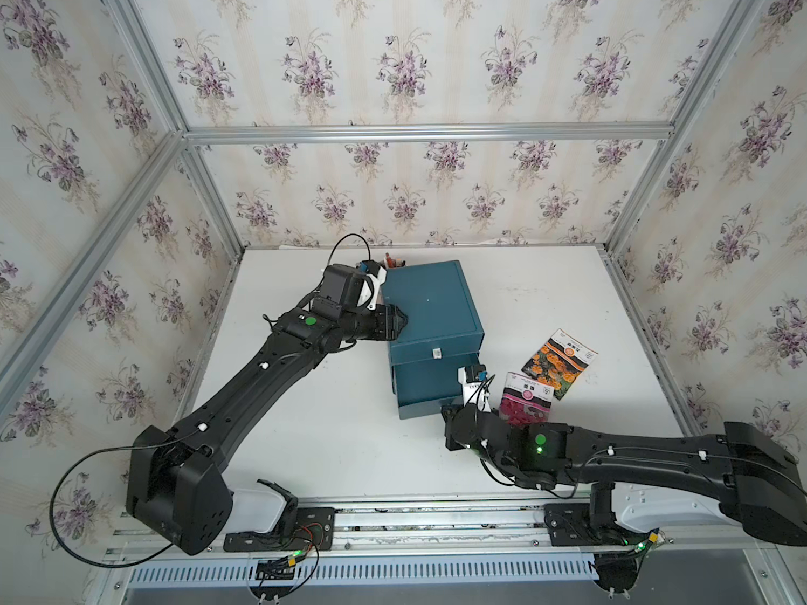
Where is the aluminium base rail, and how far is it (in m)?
(417, 524), 0.763 m
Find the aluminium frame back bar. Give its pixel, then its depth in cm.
(350, 130), 96.9 cm
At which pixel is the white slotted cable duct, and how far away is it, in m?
(569, 565), 0.714 m
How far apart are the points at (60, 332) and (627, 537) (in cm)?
95.7
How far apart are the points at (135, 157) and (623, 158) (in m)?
1.17
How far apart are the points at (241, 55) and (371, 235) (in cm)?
56.8
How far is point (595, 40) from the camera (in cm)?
84.5
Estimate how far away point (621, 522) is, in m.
0.61
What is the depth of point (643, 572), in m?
0.71
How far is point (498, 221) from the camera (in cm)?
121.1
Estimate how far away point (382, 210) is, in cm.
116.3
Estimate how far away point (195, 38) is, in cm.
81.7
